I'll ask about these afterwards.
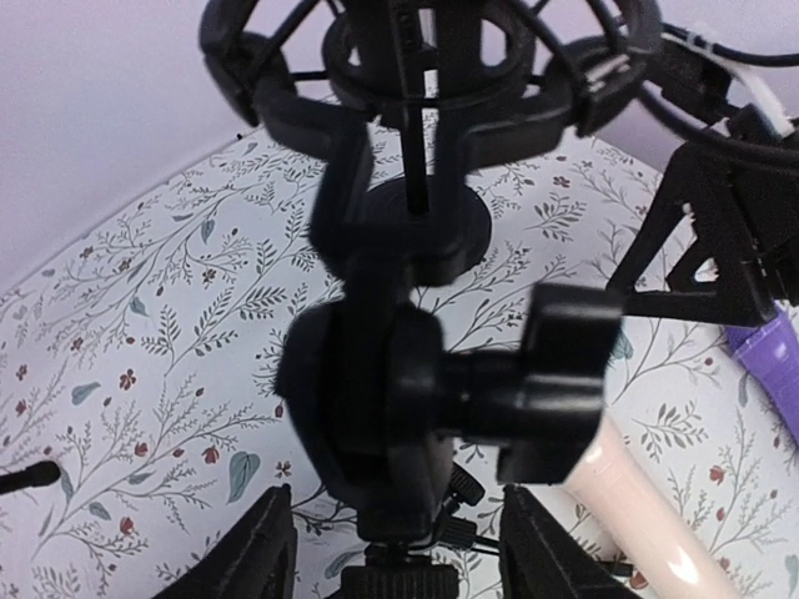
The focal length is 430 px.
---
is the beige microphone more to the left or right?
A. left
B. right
B
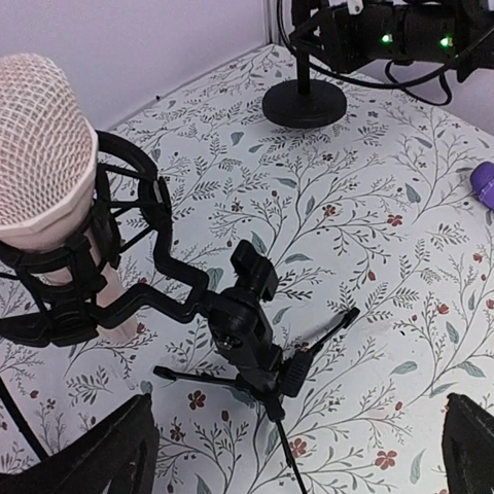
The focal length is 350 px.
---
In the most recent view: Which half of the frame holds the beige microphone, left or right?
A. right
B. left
B
